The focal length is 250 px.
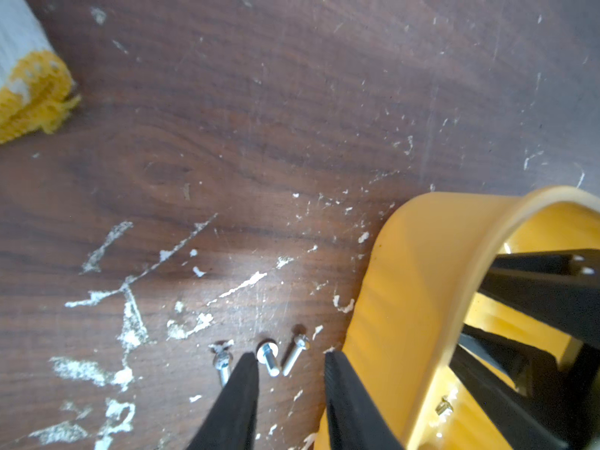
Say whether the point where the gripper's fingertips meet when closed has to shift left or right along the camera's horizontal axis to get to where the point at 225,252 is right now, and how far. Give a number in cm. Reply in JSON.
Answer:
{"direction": "left", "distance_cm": 3.1}

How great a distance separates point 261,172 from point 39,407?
0.437ft

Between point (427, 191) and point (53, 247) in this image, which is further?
point (427, 191)

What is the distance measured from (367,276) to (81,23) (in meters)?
0.162

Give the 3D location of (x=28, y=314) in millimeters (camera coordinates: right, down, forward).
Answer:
(-105, 32, 93)

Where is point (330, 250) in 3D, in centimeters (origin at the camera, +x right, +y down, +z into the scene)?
(1.7, 1.3, 14.3)

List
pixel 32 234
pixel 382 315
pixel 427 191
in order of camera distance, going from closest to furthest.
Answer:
pixel 32 234
pixel 382 315
pixel 427 191

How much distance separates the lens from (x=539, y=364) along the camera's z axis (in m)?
0.124

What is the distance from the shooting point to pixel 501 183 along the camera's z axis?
19.2 centimetres

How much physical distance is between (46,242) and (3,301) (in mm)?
26

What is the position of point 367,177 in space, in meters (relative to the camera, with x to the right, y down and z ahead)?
(0.037, -0.024, 0.142)

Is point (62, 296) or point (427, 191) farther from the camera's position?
point (427, 191)

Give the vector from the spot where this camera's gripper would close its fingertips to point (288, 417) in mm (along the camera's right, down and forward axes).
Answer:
(-3, 64, 65)

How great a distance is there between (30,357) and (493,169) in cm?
27.4

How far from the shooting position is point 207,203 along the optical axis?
11.1 cm

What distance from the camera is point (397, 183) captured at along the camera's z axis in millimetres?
152

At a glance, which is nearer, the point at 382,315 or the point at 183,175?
the point at 183,175

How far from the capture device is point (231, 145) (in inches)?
4.30

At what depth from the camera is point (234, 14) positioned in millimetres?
98

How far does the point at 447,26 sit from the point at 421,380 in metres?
0.167

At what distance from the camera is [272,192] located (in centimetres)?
12.2

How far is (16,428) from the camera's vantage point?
10.0 cm

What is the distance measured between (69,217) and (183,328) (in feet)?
0.212

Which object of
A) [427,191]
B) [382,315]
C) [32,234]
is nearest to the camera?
[32,234]

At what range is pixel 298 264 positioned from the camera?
13.7 centimetres

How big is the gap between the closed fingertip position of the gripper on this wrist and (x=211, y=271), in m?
0.053

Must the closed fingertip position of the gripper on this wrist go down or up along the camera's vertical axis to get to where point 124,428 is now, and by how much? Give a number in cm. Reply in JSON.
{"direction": "down", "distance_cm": 4.3}
